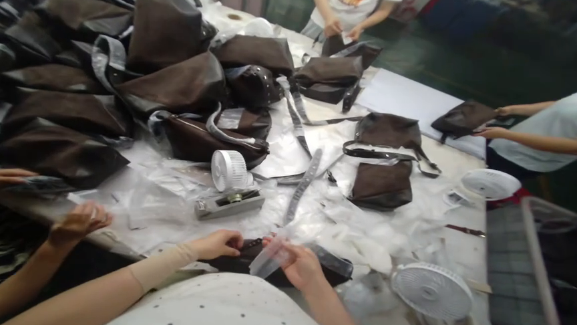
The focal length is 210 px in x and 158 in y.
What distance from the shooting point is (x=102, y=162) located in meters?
0.559

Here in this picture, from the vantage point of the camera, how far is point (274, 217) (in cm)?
68.4

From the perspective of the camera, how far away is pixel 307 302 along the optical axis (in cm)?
34.2

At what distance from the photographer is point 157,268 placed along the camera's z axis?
292mm

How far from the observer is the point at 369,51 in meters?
1.379

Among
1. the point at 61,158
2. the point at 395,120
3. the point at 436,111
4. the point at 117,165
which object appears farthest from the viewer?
the point at 436,111

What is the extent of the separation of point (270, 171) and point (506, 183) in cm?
85.5

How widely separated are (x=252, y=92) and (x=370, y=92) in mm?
788

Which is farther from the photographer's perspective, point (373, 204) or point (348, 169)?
point (348, 169)

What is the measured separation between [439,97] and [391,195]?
116.3 centimetres

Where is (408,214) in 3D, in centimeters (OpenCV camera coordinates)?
(43.1, 24.9, 79.3)

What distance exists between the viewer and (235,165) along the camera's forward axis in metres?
0.599

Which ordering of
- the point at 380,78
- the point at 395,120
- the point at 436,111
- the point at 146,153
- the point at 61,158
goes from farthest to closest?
1. the point at 380,78
2. the point at 436,111
3. the point at 395,120
4. the point at 146,153
5. the point at 61,158

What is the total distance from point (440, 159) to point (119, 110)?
1406mm

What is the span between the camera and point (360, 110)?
47.30 inches

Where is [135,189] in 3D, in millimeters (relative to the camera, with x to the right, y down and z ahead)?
(-442, 104, 579)

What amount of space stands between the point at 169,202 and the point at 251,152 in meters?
0.312

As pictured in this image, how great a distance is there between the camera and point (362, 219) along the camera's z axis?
736 mm

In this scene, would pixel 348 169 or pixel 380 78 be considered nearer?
pixel 348 169

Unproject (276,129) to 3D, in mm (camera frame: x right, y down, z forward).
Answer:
(-59, -197, 995)

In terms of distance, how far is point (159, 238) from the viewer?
1.810 ft

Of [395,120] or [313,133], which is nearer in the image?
[313,133]

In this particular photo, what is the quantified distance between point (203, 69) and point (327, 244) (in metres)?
0.834
